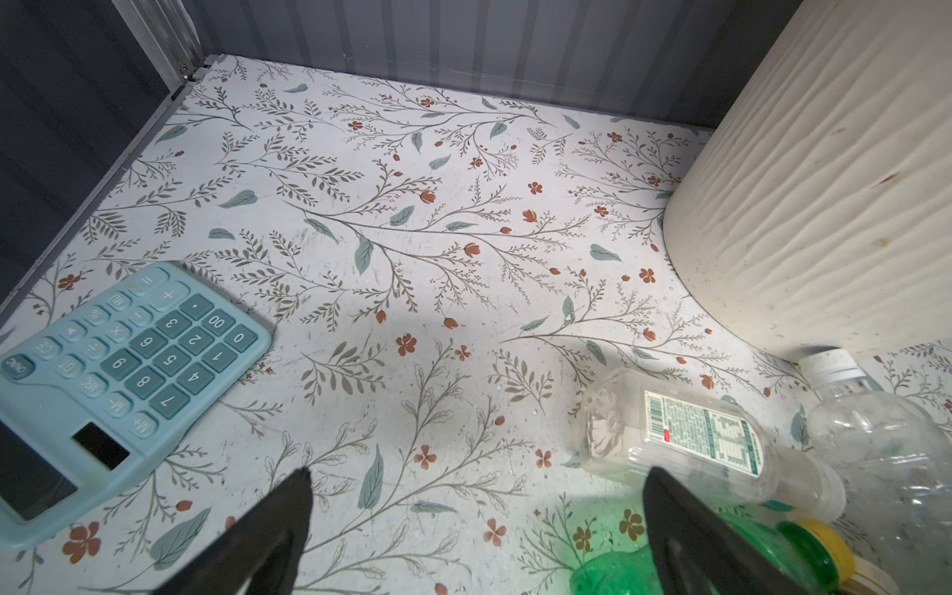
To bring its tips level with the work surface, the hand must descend 14.6 centimeters.
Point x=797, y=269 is 8.4 centimeters above the work surface.
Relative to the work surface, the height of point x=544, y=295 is 0.0 centimeters.
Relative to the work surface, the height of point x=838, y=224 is 12.0 centimeters.
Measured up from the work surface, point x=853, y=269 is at 10.5 centimeters.
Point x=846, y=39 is 18.1 centimeters above the work surface.
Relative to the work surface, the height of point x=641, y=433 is 6.7 centimeters.
